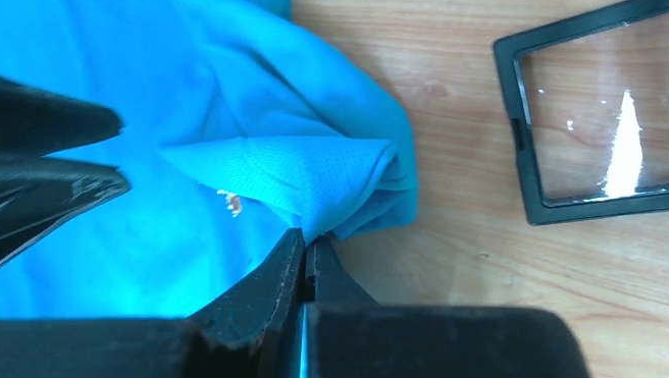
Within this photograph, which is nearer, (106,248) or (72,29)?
(72,29)

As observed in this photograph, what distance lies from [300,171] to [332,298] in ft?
0.210

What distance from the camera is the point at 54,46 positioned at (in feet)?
0.890

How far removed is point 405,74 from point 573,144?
0.226ft

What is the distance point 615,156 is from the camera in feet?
0.511

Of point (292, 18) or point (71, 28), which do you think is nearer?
point (292, 18)

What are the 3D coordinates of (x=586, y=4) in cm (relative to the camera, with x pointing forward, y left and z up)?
(15.0, -8.6, 6.3)

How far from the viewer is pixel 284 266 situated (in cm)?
10.7

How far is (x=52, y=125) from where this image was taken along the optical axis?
0.196m

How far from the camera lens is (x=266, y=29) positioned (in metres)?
0.185

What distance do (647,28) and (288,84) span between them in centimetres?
13.2

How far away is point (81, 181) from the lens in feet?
0.573

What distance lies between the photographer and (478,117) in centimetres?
17.3

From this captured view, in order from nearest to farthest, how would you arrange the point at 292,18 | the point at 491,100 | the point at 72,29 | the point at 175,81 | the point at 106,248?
the point at 491,100 → the point at 292,18 → the point at 175,81 → the point at 72,29 → the point at 106,248

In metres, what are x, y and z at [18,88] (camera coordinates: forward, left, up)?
(0.180, 0.134, 0.043)

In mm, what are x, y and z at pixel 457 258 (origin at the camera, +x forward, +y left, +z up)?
(190, -53, -30)

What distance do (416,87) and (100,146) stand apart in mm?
200

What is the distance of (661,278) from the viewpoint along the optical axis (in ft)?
0.521

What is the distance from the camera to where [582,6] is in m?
0.150

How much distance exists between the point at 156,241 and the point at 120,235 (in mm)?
33

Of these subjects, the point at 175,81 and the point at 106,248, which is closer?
the point at 175,81

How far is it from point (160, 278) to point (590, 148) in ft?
0.802

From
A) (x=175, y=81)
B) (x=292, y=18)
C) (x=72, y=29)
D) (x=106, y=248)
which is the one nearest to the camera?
(x=292, y=18)
